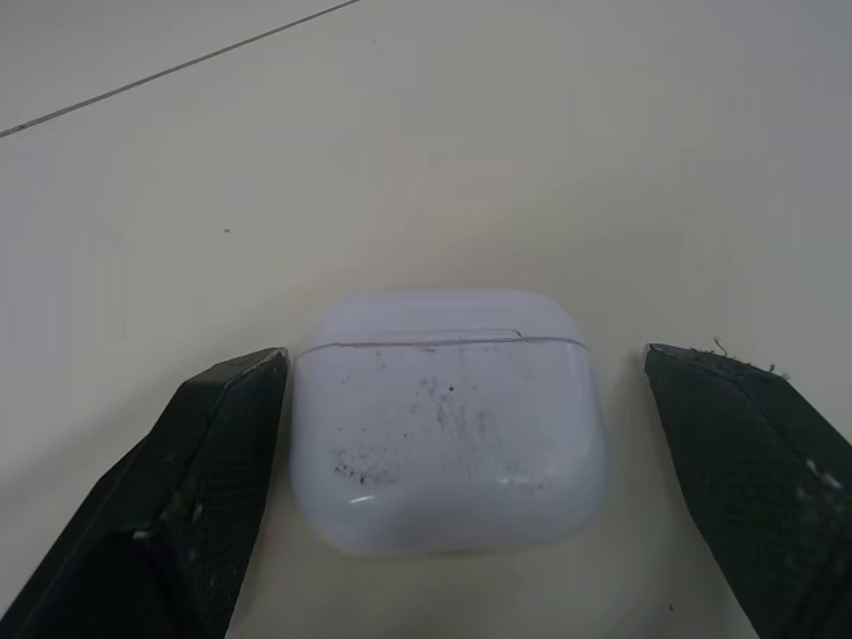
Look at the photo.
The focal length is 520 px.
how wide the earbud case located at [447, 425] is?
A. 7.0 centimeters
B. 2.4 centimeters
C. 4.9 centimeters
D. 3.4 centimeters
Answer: C.
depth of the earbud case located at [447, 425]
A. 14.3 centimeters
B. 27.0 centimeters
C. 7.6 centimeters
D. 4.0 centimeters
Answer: C.
